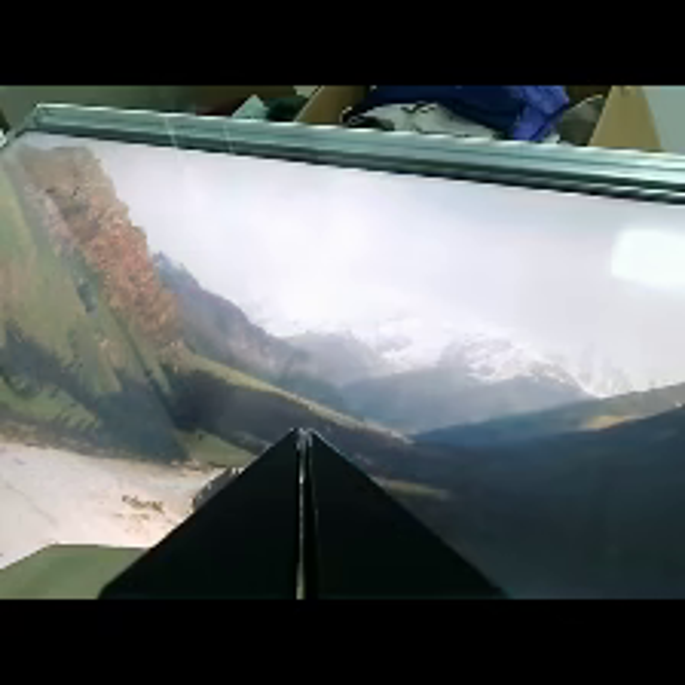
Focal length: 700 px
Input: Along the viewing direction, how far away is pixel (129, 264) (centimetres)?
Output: 92.6
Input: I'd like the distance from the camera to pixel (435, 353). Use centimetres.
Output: 71.9
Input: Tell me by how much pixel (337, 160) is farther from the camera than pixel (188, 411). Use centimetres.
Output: 26.2
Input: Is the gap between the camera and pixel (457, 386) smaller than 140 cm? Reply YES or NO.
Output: YES
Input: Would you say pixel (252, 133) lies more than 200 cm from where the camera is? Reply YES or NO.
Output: NO
